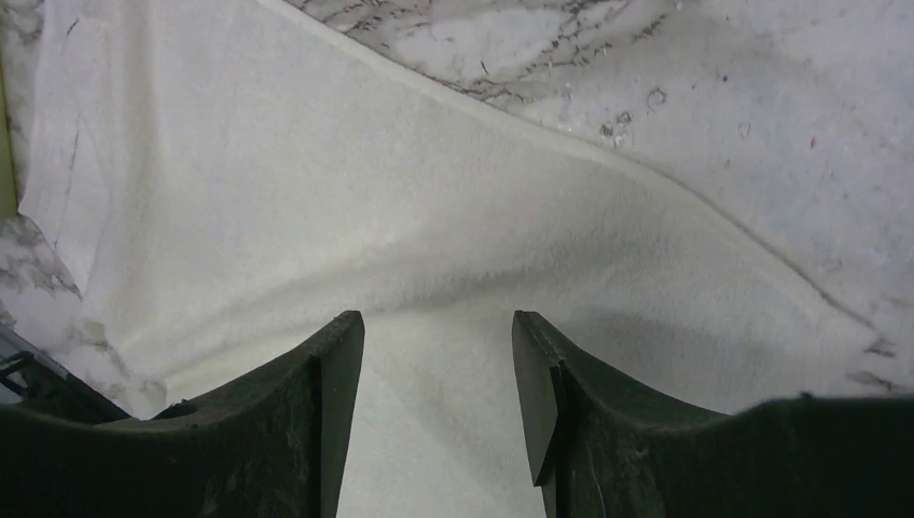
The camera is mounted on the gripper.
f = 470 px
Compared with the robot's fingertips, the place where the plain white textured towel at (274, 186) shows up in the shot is higher.
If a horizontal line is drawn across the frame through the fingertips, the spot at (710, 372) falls below it.
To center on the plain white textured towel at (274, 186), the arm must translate left.
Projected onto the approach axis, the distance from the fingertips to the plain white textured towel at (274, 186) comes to 11.7 cm.
